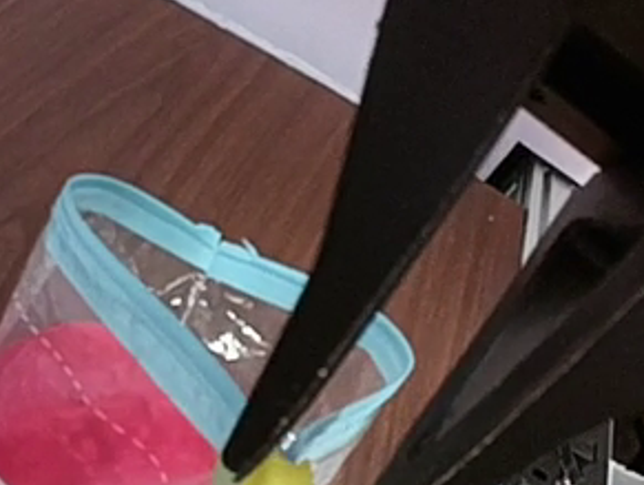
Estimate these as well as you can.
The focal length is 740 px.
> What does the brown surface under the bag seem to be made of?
It looks like wood, or a material with a wood-grain finish.
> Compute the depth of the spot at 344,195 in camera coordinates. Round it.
About 0.08 m
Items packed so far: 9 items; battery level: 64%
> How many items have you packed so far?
I have packed 9 items so far.
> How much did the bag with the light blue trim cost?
I can't tell its price from the photo.
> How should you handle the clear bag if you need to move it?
I should grip it gently by its rim and keep it upright so that nothing falls out.
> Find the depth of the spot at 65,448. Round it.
About 0.15 m
